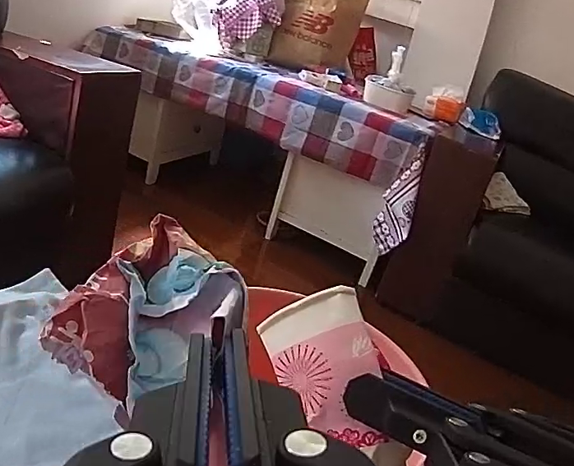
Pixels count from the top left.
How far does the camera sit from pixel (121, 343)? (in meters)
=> ~0.149 meters
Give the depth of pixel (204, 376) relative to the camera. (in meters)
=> ~0.103 meters
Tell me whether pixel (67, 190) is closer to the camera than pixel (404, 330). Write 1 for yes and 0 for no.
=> 1
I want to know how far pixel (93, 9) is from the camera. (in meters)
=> ~1.657 meters
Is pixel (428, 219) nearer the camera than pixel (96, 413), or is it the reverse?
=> pixel (96, 413)
